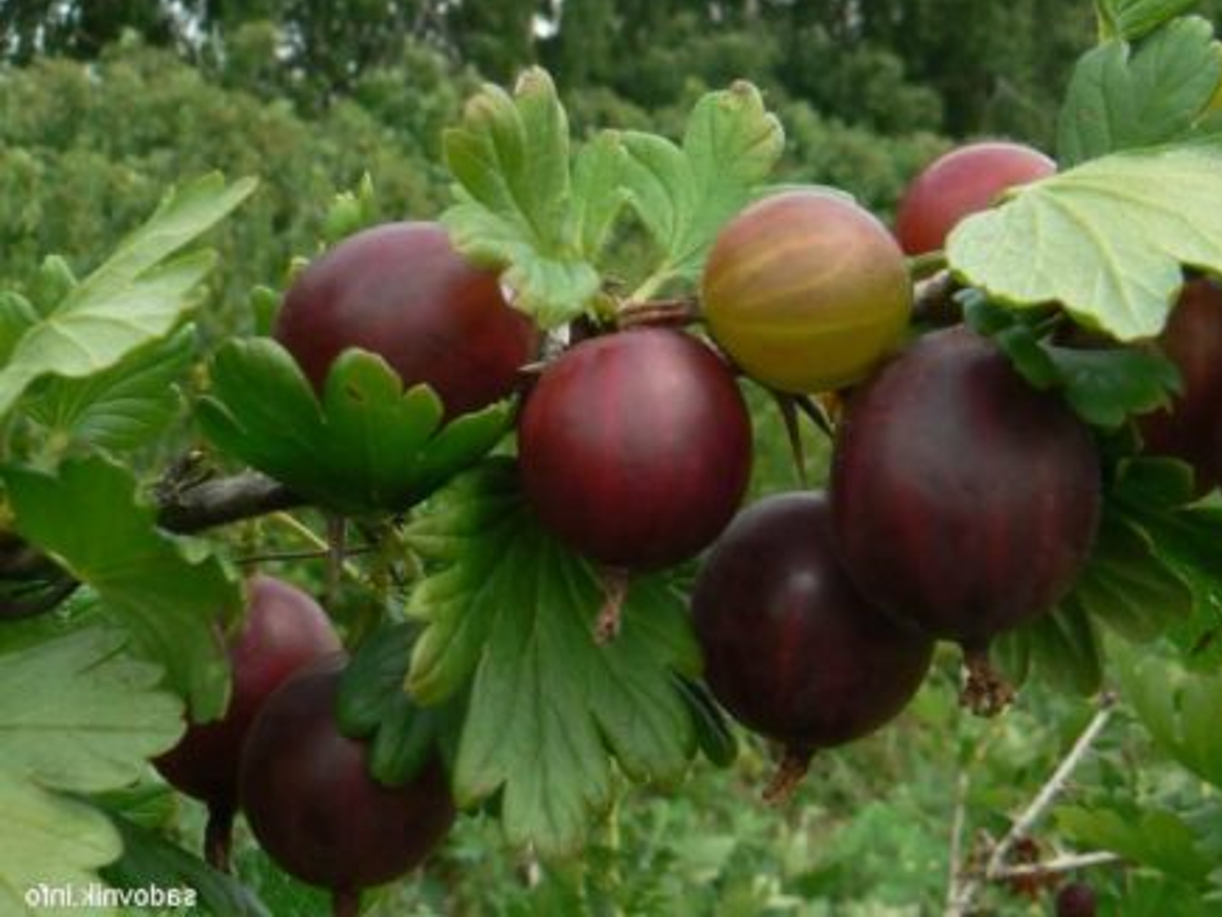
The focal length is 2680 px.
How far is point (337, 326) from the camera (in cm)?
22.1
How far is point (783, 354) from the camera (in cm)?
21.9
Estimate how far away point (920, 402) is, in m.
0.21
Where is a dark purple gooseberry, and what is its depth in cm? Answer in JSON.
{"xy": [962, 497], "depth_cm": 20.8}
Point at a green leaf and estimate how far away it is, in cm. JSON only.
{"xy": [1167, 231], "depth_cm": 20.1}
